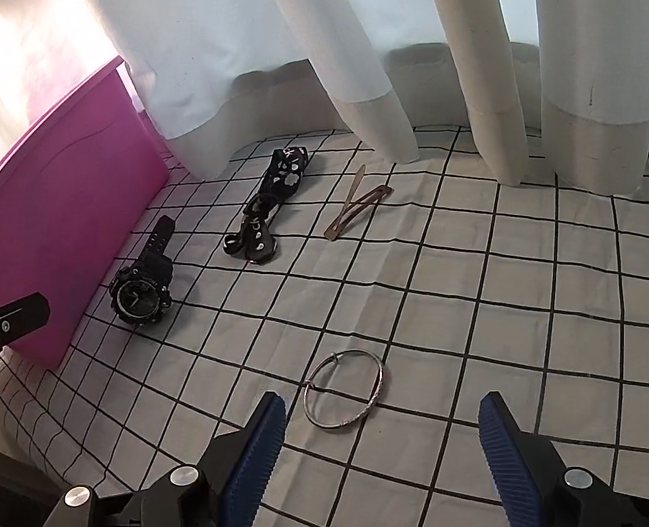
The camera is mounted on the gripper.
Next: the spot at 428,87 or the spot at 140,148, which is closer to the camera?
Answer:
the spot at 428,87
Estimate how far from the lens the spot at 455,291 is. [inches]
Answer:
9.3 inches
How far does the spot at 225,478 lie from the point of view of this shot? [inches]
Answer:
3.0 inches
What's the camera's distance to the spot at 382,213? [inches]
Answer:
12.0 inches
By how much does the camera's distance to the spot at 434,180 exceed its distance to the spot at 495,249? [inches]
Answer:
2.4 inches
